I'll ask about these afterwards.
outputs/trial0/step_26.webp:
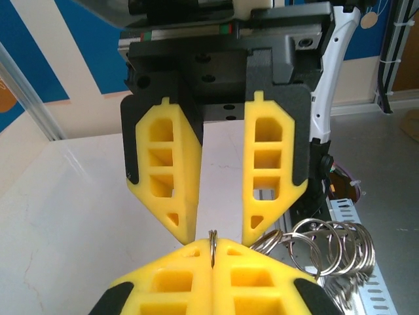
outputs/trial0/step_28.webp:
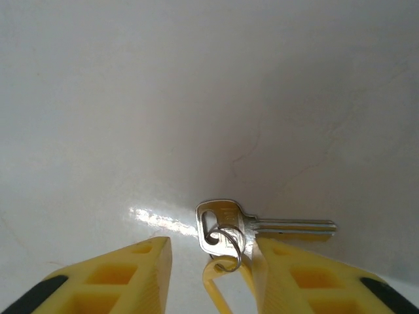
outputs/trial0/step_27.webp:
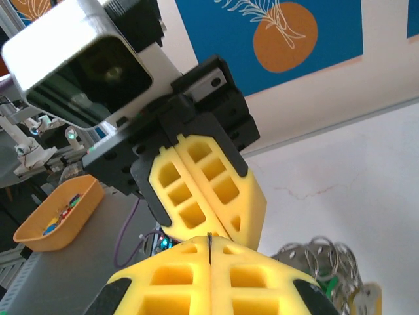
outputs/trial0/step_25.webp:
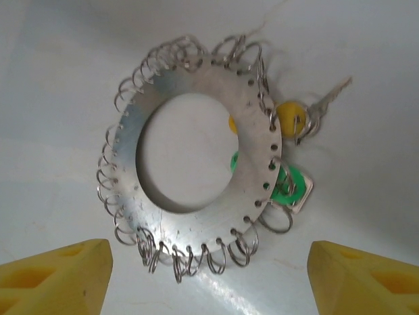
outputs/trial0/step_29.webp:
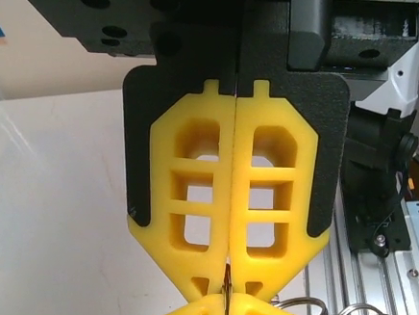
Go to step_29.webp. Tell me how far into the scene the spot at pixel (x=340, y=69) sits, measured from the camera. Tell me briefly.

The camera is 12.4 centimeters from the spot at pixel (x=340, y=69).

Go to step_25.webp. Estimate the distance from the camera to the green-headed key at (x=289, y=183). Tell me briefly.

It's about 15.2 centimeters away.

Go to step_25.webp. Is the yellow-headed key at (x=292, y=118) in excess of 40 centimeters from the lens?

No

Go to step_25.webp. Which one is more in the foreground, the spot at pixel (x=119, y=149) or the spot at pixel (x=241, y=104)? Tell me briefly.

The spot at pixel (x=241, y=104) sits closer.

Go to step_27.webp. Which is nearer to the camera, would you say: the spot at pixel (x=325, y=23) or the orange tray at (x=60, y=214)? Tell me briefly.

Looks like the spot at pixel (x=325, y=23).

